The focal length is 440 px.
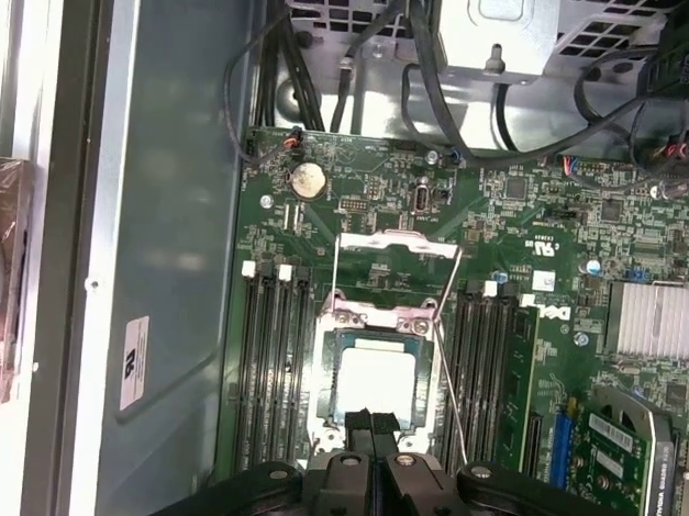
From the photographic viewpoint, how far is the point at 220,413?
0.26 metres

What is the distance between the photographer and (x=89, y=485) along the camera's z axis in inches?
4.42

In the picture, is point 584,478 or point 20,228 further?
point 20,228

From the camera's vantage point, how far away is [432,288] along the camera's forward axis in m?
0.26

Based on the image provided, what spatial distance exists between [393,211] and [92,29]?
0.18 metres

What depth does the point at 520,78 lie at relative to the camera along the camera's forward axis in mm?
183

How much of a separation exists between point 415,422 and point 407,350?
45 mm

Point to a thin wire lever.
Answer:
(445,360)

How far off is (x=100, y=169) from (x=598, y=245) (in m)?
0.26

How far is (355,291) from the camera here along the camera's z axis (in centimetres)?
26.0

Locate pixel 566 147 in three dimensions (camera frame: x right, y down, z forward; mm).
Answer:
(128, -64, 248)

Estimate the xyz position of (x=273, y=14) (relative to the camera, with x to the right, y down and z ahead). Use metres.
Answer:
(-0.040, -0.137, 0.245)

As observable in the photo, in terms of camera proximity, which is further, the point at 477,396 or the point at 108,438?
the point at 477,396

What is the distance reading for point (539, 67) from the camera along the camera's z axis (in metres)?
0.18

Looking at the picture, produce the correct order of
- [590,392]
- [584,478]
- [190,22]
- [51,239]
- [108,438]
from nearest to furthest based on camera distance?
1. [51,239]
2. [108,438]
3. [190,22]
4. [584,478]
5. [590,392]

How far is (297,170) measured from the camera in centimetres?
25.4

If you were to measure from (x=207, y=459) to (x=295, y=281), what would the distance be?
4.73 inches

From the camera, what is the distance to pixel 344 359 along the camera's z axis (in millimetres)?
253
